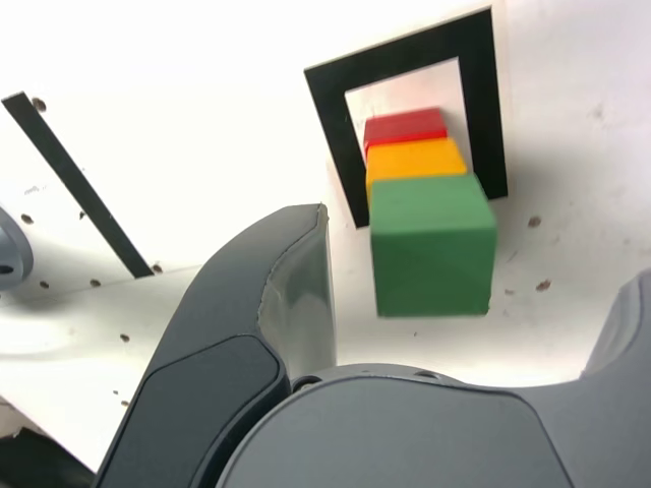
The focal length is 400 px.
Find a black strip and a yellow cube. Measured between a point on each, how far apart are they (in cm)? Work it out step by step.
Black strip: pixel (31, 121), depth ≈ 25.3 cm
Yellow cube: pixel (430, 157), depth ≈ 17.3 cm
Offset across the image ≈ 23.9 cm
Depth offset = 25.3 - 17.3 = 8.0 cm
Total distance = √(offset across the image² + depth offset²) = √(23.9² + 8.0²) = 25.2 cm
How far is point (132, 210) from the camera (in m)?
0.285
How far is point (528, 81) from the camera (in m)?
0.205
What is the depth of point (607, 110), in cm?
20.8
